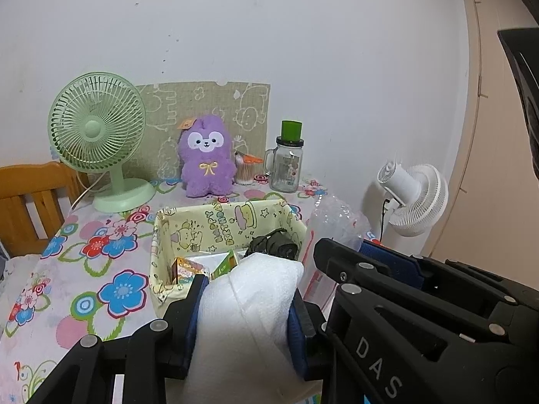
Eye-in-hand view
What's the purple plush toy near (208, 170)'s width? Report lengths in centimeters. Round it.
12 cm

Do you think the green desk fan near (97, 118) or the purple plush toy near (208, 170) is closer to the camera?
The green desk fan

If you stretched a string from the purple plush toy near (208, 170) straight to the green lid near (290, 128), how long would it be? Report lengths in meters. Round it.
0.22 m

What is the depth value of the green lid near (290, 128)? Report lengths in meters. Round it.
0.55 m

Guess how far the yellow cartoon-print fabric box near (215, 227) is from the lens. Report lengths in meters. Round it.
0.35 m

